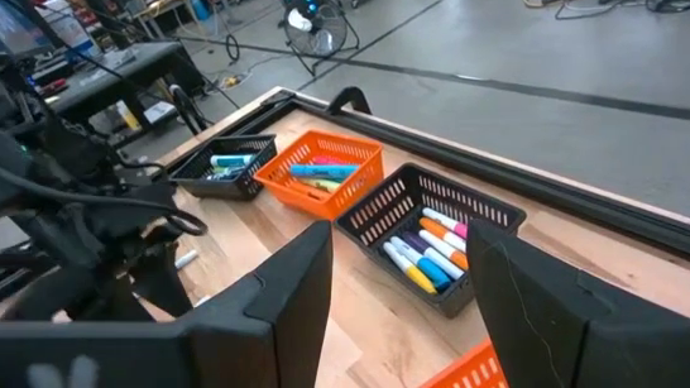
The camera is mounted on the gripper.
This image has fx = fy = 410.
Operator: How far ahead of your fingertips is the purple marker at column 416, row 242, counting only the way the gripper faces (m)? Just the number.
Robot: 0.267
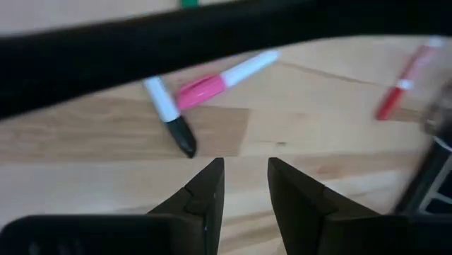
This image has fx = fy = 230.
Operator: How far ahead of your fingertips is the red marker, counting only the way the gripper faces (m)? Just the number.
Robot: 0.203
